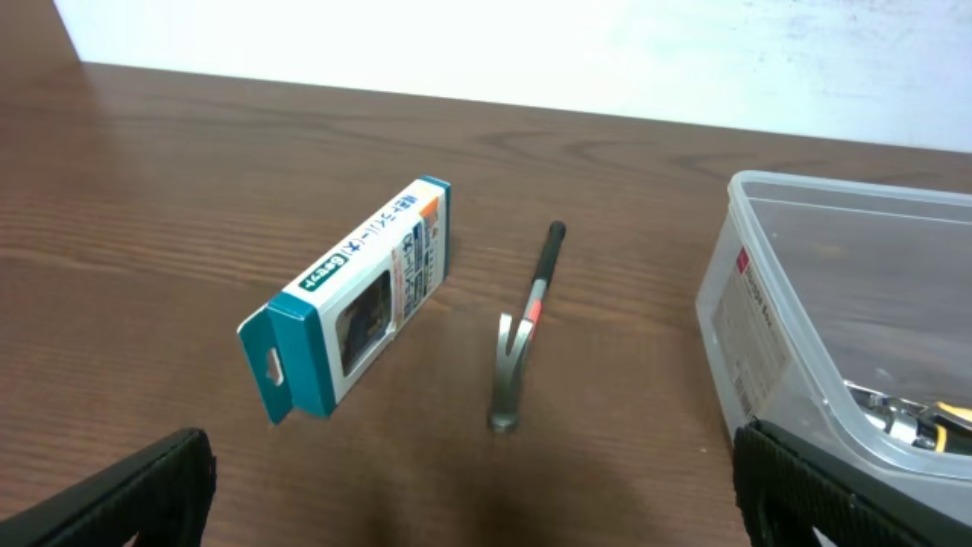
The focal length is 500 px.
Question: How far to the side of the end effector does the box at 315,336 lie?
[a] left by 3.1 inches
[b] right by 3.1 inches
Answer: a

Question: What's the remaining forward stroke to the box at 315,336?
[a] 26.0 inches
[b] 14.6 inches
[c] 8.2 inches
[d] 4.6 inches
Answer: d

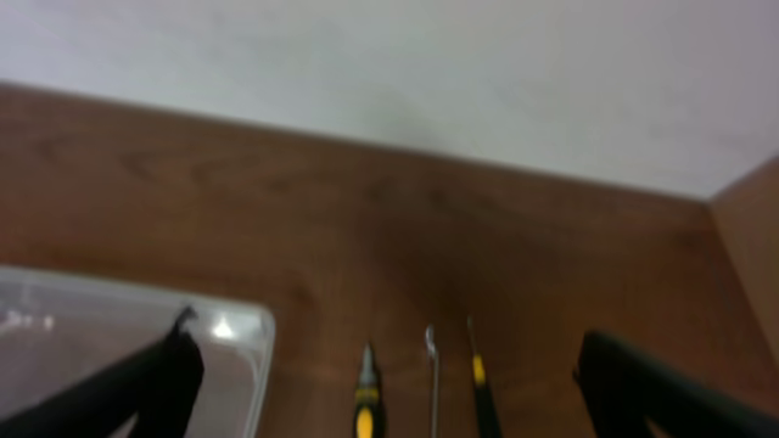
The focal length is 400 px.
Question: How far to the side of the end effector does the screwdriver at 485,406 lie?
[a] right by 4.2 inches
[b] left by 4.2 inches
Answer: a

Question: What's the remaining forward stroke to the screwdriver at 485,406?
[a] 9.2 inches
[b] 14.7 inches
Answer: a

